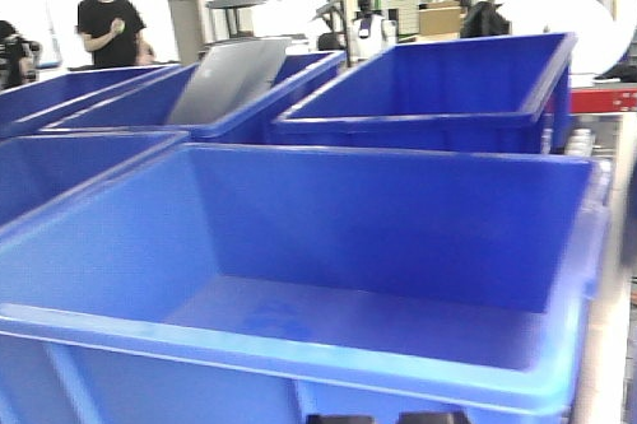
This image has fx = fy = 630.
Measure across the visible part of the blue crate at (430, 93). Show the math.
Physical span ≈ 40.0 cm
Edge pixels: (315, 93), (568, 93)
Span in the image = 568 - 315 = 253 px
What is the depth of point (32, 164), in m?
0.87
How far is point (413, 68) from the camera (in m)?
1.19
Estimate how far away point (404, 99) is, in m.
1.17
